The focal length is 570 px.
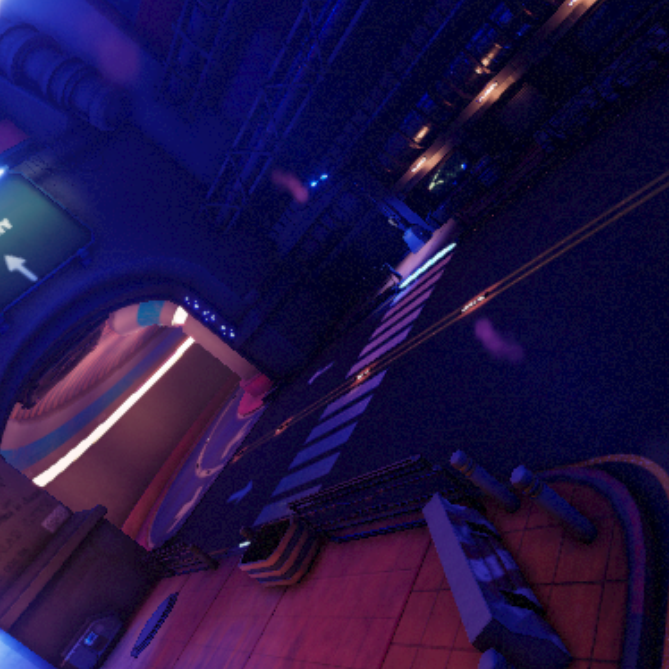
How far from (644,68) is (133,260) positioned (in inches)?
1037

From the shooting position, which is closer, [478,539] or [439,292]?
[478,539]

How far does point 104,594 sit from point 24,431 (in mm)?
19456

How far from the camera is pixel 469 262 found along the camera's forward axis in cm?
1904

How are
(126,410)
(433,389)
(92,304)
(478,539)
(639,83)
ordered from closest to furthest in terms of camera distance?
(478,539)
(433,389)
(639,83)
(92,304)
(126,410)

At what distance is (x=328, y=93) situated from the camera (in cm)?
2528

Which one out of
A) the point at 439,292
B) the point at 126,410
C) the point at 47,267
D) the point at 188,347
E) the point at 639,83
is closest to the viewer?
the point at 639,83

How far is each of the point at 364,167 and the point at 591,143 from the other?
42.3ft

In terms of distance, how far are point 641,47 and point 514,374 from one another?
37.8ft

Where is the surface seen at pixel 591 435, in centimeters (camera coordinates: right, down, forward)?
(344, 130, 765)

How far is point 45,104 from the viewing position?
3104 cm

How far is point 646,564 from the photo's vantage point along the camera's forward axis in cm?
549

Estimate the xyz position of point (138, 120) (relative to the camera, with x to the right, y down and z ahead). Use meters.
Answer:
(-11.84, -13.17, 34.34)

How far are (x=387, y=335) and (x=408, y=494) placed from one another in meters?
11.2

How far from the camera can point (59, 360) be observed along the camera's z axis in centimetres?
3424

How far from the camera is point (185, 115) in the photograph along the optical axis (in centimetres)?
3366

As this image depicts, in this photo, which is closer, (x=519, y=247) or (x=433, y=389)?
(x=433, y=389)

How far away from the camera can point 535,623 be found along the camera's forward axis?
5726mm

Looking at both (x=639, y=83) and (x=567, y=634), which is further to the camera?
(x=639, y=83)

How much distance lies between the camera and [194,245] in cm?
3387

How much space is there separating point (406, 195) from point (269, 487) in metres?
14.6

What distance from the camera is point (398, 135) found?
2523 centimetres

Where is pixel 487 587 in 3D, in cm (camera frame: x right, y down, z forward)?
(156, 248, 606)
